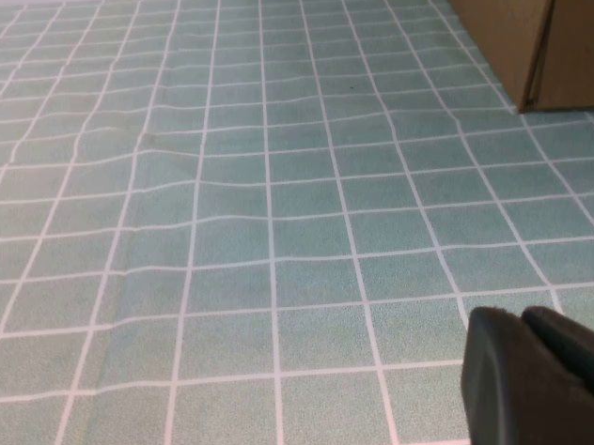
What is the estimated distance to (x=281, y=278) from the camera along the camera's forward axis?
0.308 metres

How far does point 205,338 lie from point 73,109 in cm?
27.7

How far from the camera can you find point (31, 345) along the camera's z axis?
28.1 centimetres

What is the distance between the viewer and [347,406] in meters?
0.246

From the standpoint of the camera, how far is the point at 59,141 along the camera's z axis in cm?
42.9

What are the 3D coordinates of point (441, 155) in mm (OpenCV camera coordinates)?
(99, -46, 392)

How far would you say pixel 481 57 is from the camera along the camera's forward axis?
0.504m

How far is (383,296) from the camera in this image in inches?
11.61

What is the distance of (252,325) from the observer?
283 millimetres

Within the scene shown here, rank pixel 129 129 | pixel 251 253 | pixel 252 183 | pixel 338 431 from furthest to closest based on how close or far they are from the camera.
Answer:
pixel 129 129 → pixel 252 183 → pixel 251 253 → pixel 338 431

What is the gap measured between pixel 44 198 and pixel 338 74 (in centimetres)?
26.0

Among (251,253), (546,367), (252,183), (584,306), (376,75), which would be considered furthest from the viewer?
(376,75)

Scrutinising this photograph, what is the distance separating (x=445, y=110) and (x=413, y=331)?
0.726 ft

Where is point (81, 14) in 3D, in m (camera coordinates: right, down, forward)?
(-0.240, -0.232, 0.640)

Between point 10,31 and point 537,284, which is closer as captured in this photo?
point 537,284

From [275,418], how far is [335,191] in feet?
0.542

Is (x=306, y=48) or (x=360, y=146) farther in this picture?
(x=306, y=48)

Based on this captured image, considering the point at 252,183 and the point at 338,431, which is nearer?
the point at 338,431

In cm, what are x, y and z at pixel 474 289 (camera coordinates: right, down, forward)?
(9.2, 3.5, 29.6)

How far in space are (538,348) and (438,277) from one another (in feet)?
0.692

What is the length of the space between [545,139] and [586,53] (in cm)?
6.2

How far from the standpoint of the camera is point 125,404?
0.829 feet

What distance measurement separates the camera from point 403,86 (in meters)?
0.471
